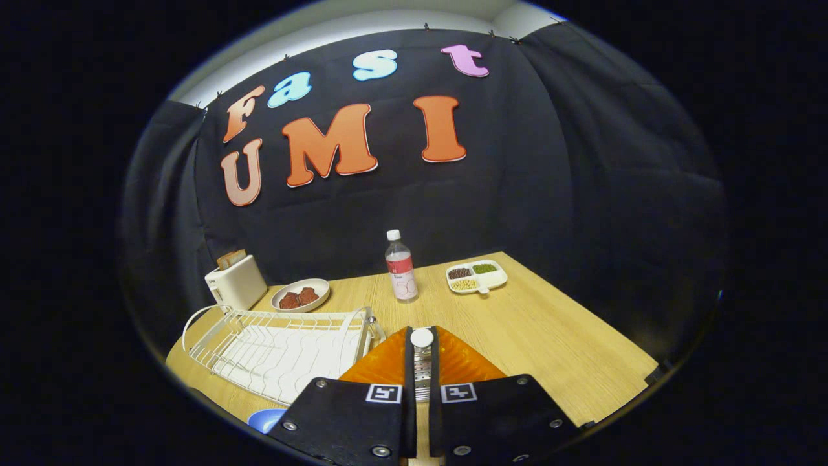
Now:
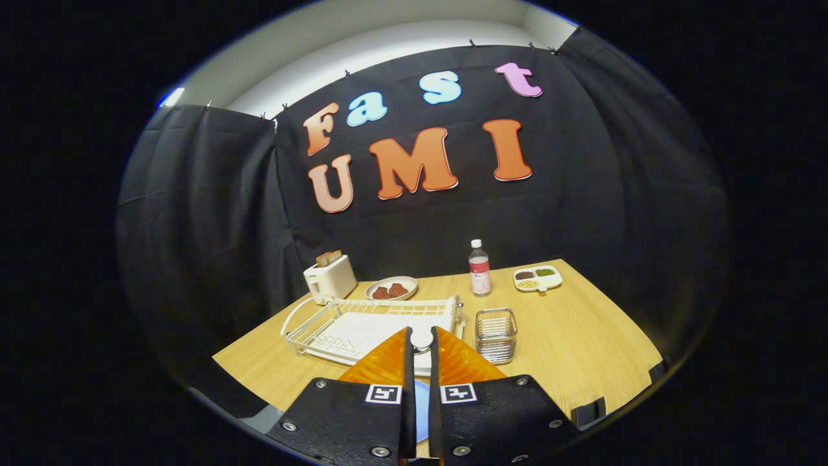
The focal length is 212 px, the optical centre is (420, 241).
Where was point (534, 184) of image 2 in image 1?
[469, 167]
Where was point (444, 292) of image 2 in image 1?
[362, 298]
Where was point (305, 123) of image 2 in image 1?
[229, 108]
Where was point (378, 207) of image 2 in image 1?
[289, 197]
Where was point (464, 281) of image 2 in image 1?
[386, 283]
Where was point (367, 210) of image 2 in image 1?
[277, 201]
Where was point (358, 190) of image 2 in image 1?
[267, 178]
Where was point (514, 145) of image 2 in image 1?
[448, 123]
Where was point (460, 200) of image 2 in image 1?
[380, 186]
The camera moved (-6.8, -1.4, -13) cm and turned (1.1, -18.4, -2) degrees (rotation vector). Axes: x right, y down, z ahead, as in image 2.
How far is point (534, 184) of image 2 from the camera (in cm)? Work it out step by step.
Same point in image 1: (469, 167)
Lens distortion: too large to triangulate
Depth by eye ≈ 72.2 cm
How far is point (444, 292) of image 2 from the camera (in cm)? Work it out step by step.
Same point in image 1: (362, 298)
Lens distortion: too large to triangulate
Depth by eye ≈ 67.0 cm
